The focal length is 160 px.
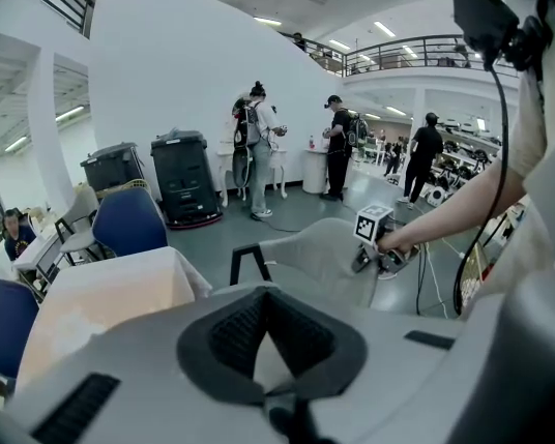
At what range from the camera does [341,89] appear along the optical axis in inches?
141.71

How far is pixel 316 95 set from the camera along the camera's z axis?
2.200 m

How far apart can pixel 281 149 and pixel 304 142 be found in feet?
2.193

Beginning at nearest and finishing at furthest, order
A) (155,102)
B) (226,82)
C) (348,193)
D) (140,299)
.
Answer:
(140,299)
(155,102)
(226,82)
(348,193)

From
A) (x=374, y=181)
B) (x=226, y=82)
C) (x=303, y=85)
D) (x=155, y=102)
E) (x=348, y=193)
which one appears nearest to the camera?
(x=155, y=102)

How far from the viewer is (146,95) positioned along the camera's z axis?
1228mm

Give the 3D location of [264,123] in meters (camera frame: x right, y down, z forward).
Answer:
(-0.123, -1.019, 1.438)

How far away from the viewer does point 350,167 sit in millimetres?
2747

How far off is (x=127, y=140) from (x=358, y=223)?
8.531 feet

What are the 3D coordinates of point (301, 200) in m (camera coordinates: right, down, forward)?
(0.384, -0.340, 2.434)

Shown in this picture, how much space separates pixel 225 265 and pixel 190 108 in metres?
2.025

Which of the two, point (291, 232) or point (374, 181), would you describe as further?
point (374, 181)

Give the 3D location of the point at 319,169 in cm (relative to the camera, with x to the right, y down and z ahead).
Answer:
(69.6, -86.0, 245.0)

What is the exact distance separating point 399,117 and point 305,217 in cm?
543.5

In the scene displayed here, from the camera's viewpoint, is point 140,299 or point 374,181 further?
point 374,181

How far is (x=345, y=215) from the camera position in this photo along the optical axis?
2088 mm

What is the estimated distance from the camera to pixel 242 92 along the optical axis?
5.762 ft

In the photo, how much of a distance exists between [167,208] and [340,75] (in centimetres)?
560.7

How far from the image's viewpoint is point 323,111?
7.862 ft

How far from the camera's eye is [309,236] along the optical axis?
587 millimetres

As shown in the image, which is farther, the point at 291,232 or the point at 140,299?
the point at 291,232

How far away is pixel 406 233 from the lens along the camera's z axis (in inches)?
11.69

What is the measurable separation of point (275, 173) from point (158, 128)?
1861 millimetres
